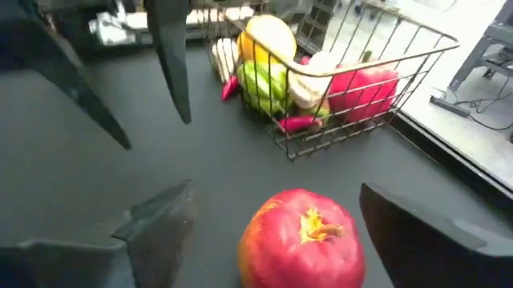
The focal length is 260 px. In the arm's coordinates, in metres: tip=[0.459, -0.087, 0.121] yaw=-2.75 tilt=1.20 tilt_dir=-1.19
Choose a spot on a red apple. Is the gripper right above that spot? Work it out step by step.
Red apple: at (300, 251)
Where the gripper would land: (273, 247)
Gap right in the image ≈ 0.014 m
Gap up in the image ≈ -0.003 m
Image right, in the arm's axes = (cos(yaw), sin(yaw)) = (cos(-2.75), sin(-2.75)) = (-0.924, -0.382)
Image up, in the arm's axes = (-sin(yaw), cos(yaw)) = (0.382, -0.924)
Move = gap right * image right + gap up * image up = 0.014 * (-0.924, -0.382) + (-0.003) * (0.382, -0.924) = (-0.014, -0.003) m
Goal = tip + move = (0.459, -0.087) + (-0.014, -0.003) = (0.445, -0.090) m
Distance to move = sqrt((-0.014)^2 + (-0.003)^2) = 0.014 m
Lined up (within 0.02 m)? 0.014 < 0.02, so yes
